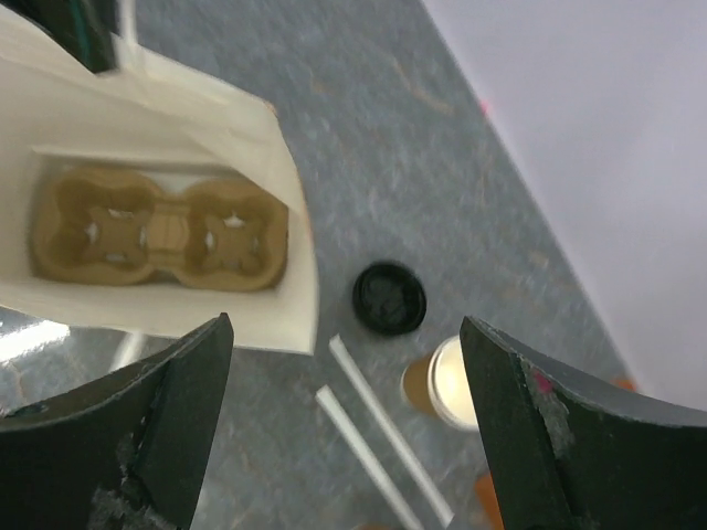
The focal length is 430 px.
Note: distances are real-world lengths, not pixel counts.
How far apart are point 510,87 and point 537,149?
0.103 m

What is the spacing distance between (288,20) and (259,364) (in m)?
0.481

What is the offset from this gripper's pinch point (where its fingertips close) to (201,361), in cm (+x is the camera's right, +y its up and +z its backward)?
(-3.9, -0.5, 3.1)

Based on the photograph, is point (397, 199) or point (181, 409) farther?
point (397, 199)

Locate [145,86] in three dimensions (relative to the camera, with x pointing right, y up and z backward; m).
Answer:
(-0.098, 0.085, -0.204)

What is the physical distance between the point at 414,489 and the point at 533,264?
14.02 inches

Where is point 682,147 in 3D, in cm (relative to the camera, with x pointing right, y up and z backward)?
(38.7, 13.9, -50.0)

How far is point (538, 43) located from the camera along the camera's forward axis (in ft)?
1.962

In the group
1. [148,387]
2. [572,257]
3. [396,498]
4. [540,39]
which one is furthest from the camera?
[572,257]

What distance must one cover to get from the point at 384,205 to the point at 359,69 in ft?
0.718

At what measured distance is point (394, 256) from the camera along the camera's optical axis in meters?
0.556

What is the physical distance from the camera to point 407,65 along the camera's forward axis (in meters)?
0.665

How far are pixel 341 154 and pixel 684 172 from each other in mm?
415

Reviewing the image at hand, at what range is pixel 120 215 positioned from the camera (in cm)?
36.1

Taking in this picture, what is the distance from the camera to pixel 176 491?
101 millimetres

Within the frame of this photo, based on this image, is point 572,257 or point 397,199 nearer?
point 397,199

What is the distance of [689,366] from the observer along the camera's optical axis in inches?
22.64

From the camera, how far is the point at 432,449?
49.7 cm

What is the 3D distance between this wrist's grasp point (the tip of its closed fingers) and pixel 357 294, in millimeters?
347

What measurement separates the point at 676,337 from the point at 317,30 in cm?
65.9

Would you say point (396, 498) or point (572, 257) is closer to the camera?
point (396, 498)

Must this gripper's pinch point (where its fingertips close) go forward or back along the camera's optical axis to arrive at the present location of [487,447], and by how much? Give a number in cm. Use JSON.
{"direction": "back", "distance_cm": 2.6}

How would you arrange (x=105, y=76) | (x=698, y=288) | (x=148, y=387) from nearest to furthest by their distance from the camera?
1. (x=148, y=387)
2. (x=105, y=76)
3. (x=698, y=288)

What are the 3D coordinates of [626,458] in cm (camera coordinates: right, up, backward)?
(3.9, -2.7, -6.1)

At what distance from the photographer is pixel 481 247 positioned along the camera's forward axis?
610mm

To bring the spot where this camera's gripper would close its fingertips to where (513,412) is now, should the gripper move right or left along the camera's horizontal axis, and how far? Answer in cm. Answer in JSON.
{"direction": "right", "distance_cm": 4.1}

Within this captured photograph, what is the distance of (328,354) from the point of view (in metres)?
0.488
